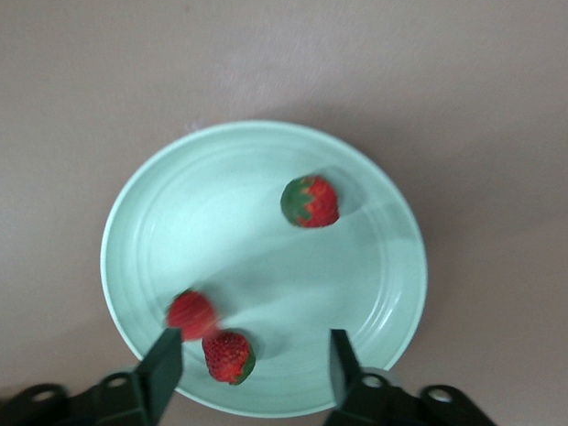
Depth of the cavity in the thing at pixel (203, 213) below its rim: 2.3 centimeters
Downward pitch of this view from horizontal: 74 deg
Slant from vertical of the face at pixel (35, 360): 90 deg
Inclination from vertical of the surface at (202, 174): 67 deg
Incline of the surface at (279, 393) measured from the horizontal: 38 deg
